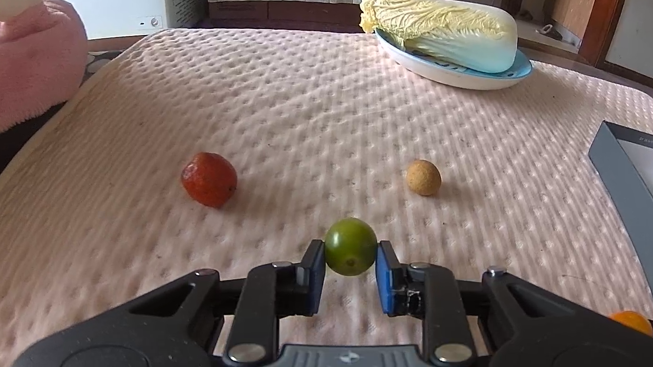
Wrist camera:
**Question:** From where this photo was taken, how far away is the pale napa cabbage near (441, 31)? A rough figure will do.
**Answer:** around 37cm

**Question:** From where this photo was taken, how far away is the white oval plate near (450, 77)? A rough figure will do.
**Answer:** around 34cm

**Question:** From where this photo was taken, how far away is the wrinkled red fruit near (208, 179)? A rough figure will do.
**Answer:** around 19cm

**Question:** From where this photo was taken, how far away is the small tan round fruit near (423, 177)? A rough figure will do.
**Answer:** around 22cm

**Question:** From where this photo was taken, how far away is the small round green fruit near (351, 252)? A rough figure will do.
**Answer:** around 14cm

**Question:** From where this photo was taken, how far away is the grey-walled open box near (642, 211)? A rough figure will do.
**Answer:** around 20cm

